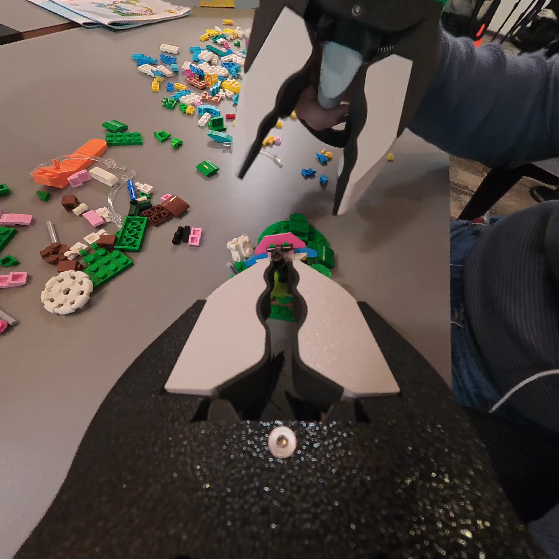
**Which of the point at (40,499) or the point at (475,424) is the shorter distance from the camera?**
The point at (40,499)

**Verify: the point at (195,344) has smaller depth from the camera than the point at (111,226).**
Yep

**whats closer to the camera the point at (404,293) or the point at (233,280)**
The point at (233,280)

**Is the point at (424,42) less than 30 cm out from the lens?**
Yep

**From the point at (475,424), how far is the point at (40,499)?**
About 27.0 cm

